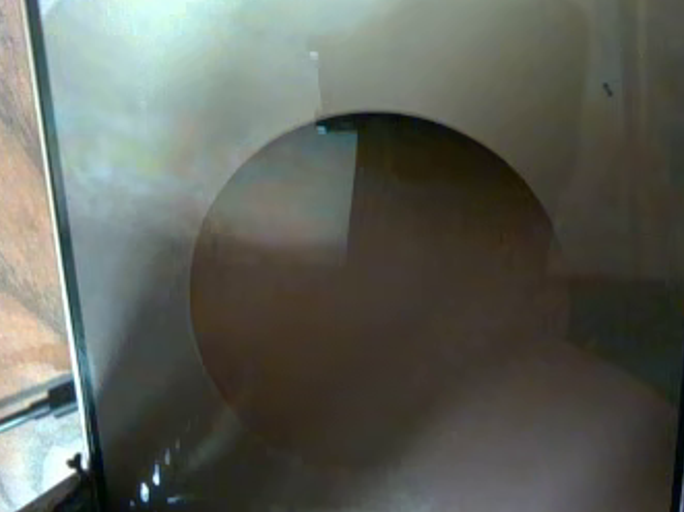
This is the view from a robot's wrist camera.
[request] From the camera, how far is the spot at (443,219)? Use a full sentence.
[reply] Along the camera's viewing axis, the spot at (443,219) is 79 mm out.
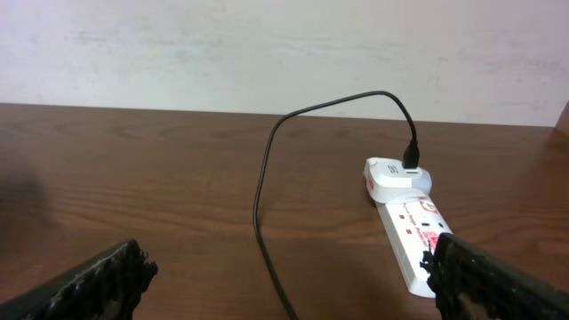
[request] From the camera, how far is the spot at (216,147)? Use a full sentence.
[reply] Along the camera's viewing axis, the spot at (216,147) is 494 mm out.
